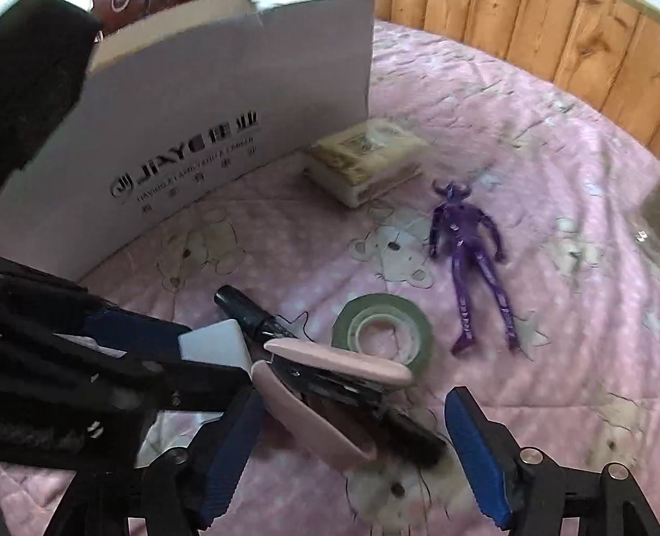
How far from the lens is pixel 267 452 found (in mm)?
124

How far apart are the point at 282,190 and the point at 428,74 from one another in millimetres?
274

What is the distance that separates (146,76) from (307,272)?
0.14 meters

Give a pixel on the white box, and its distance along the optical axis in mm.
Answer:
(206, 122), 177 mm

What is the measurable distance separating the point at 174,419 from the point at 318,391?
7.9 cm

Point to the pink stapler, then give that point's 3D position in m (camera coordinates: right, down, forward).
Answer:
[333,386], at (0.001, 0.044, 0.116)

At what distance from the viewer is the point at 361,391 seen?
115mm

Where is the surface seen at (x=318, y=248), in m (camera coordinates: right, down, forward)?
(-0.006, -0.011, 0.185)

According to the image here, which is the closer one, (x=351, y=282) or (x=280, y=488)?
(x=280, y=488)

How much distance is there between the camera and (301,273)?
6.94 inches

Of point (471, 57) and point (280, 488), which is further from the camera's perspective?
point (471, 57)

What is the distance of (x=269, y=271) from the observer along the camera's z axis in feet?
0.58

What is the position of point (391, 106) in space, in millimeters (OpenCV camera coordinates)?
(56, -157, 283)

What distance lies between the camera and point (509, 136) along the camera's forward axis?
0.26 meters

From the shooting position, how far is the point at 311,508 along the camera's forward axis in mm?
109

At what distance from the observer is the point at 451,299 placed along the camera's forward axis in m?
0.16

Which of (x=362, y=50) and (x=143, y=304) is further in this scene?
(x=362, y=50)

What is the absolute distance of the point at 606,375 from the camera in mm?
129

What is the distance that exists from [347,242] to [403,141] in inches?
3.34
